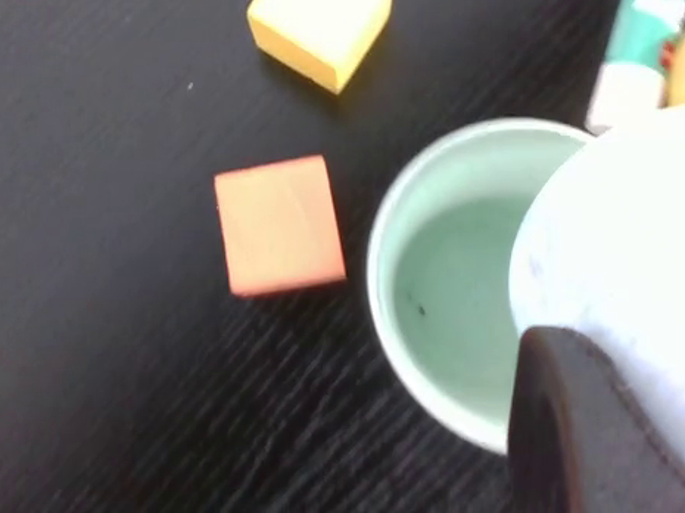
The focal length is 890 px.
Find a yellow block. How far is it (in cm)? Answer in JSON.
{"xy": [321, 6], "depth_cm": 31.1}
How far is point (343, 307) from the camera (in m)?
0.33
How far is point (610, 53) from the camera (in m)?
0.31
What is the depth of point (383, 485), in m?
0.08
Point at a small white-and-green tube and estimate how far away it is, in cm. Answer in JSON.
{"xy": [648, 5], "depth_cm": 30.3}
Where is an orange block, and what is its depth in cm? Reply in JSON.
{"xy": [280, 226], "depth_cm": 29.1}
